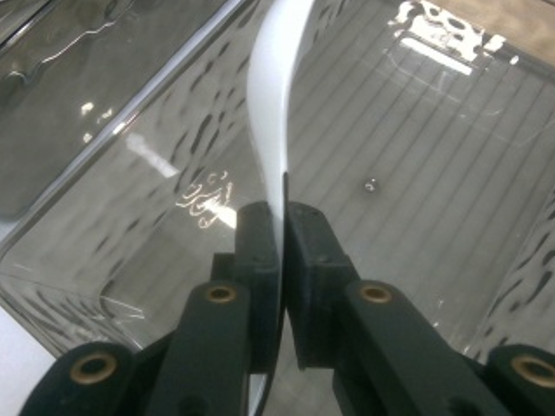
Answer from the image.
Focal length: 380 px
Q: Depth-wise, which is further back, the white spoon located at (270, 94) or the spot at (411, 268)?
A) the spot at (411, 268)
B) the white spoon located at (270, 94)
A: A
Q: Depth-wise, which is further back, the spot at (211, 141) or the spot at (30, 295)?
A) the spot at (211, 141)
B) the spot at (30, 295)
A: A
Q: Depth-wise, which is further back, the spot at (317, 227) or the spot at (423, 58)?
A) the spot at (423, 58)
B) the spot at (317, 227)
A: A
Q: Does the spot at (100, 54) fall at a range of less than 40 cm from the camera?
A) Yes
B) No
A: A
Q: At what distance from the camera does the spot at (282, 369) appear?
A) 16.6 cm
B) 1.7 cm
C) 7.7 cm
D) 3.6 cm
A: A
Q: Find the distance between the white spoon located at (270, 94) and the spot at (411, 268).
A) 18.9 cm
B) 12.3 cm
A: B
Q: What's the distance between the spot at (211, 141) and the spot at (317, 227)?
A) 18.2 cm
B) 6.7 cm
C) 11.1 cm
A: C
